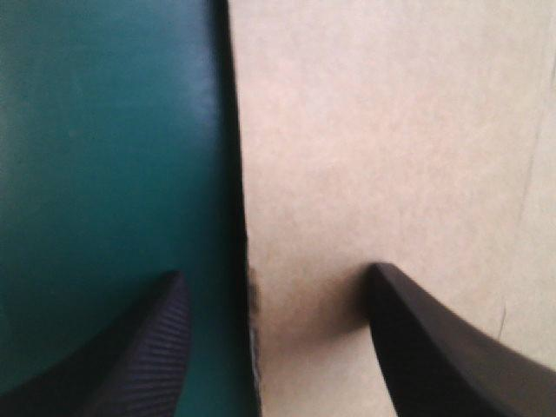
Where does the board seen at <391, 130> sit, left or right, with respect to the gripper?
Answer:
right
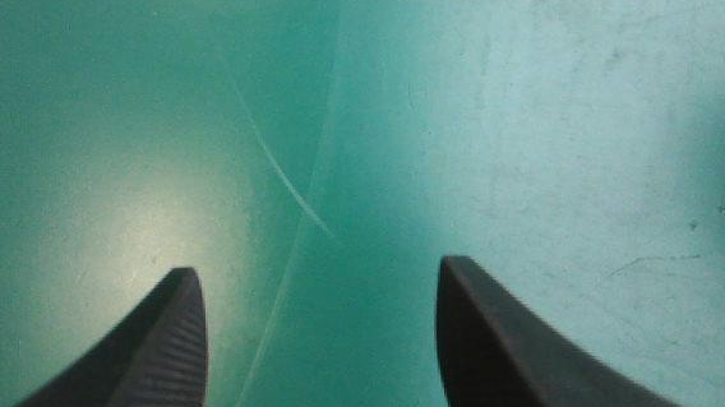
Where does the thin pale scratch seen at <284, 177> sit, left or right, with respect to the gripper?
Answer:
left
